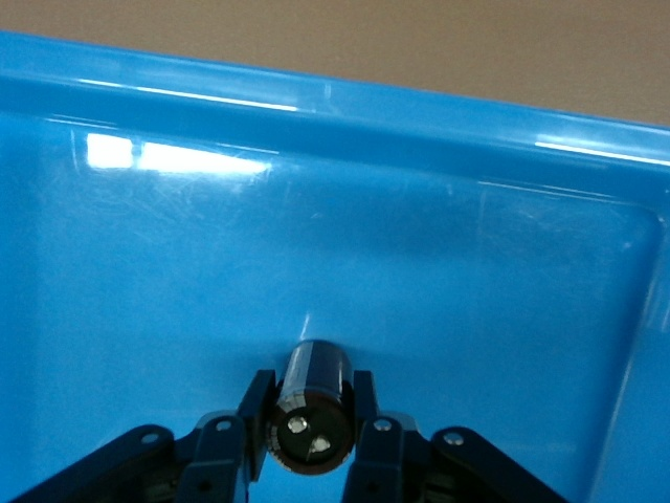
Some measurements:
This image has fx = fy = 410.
The distance of the tiny black stubby cylindrical capacitor at x=310, y=409 from the surface at x=313, y=297 is about 5.4 cm.
The vector from the surface at x=307, y=188 to the surface at x=50, y=353 has a length of 13.5 cm.
The estimated distance from the surface at x=29, y=132 to the surface at x=97, y=304 is 7.4 cm.
Of the surface at x=50, y=353 and the tiny black stubby cylindrical capacitor at x=310, y=409, the camera is closer to the tiny black stubby cylindrical capacitor at x=310, y=409.
The distance between the lens and the surface at x=381, y=335 is 17.4 cm.
Relative to the camera, the surface at x=97, y=304 sits at a depth of 17.4 cm.
A string stretched from the surface at x=106, y=109 to the surface at x=381, y=335 would measure 13.8 cm.
The depth at the surface at x=29, y=132 is 16.0 cm.
